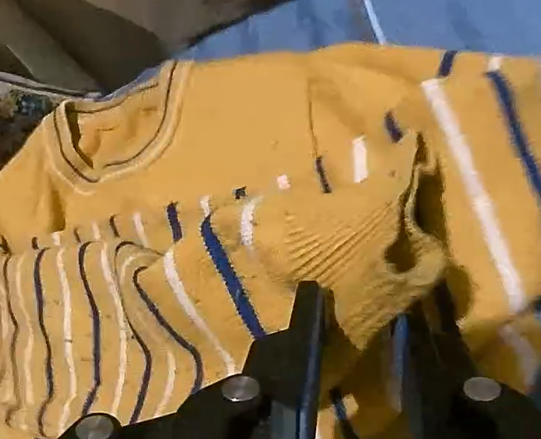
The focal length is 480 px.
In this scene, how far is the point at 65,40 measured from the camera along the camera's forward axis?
1.254ft

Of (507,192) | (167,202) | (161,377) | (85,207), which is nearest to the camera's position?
(507,192)

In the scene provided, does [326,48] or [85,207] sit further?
[85,207]

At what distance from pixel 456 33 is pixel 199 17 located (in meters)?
0.20

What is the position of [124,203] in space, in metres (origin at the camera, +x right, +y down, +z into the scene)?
(-0.083, -0.008, 0.265)

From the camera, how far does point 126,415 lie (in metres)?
0.21

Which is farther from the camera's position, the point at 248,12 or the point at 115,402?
the point at 248,12

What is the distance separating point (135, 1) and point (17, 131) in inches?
7.85

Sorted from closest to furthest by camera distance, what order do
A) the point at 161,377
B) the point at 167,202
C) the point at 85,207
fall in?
1. the point at 161,377
2. the point at 167,202
3. the point at 85,207

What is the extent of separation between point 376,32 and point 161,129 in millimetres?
129

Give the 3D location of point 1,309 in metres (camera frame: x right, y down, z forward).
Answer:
(-0.186, 0.065, 0.289)

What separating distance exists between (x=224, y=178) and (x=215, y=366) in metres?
0.09

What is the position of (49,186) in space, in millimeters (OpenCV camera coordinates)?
(-153, -19, 306)

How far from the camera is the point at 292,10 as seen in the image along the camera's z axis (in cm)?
26.0

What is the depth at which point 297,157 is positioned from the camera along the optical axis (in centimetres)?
20.8

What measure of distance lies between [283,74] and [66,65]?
0.934 feet

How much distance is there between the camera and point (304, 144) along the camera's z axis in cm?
20.7

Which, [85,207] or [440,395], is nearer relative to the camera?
[440,395]

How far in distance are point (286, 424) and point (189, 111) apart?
0.20 m

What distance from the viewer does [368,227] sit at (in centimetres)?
13.0

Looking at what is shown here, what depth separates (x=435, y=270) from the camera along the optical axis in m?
0.12

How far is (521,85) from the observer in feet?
0.47

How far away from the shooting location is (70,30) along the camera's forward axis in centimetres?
36.6
